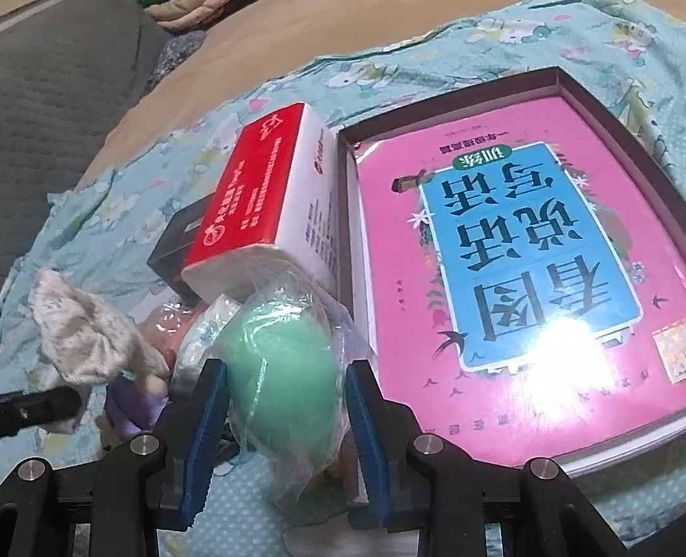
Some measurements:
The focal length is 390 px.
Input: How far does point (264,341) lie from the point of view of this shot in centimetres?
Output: 12.2 centimetres
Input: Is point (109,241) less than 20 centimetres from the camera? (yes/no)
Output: no
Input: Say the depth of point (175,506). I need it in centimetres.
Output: 6.1 centimetres
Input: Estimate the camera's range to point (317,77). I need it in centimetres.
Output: 53.9 centimetres
